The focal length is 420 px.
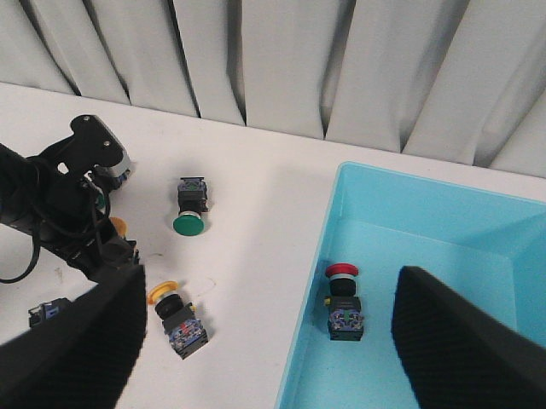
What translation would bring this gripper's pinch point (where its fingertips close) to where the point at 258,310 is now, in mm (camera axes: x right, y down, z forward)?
(-21, 101, 365)

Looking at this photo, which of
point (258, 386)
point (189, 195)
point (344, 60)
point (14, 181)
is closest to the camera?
point (14, 181)

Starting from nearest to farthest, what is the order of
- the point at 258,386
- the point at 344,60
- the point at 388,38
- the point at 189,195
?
1. the point at 258,386
2. the point at 388,38
3. the point at 344,60
4. the point at 189,195

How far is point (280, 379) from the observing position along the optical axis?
1.428 ft

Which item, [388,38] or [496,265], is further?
[496,265]

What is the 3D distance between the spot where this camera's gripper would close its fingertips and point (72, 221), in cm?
29.7

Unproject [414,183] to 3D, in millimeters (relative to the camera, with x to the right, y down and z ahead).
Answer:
(155, -14, 472)

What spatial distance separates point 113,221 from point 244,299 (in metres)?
0.171

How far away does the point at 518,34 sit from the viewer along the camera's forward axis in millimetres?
422

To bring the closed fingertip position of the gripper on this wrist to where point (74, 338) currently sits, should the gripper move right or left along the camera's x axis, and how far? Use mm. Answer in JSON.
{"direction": "left", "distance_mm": 37}

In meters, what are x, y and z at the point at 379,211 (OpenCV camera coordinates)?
(0.129, 0.020, 0.526)

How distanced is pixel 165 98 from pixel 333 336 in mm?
444

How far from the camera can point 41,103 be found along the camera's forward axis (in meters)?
0.701

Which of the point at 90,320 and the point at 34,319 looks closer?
the point at 90,320

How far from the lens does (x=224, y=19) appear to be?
51.2 cm

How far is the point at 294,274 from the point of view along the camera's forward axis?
20.10 inches

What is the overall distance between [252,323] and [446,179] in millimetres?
344

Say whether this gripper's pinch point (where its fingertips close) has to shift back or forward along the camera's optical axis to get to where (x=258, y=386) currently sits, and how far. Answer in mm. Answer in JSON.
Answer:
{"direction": "forward", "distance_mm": 314}

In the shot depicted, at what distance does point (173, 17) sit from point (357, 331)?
442 millimetres

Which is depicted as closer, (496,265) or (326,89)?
(496,265)

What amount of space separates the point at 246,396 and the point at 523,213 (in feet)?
1.165

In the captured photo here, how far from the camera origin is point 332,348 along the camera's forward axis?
0.450m

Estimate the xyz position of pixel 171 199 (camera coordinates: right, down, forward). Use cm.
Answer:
(-14.7, 0.6, 58.3)

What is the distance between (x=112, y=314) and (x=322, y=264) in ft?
1.239

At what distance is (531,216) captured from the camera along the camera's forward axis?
462mm

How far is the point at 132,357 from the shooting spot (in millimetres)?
106

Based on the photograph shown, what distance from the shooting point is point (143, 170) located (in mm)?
615
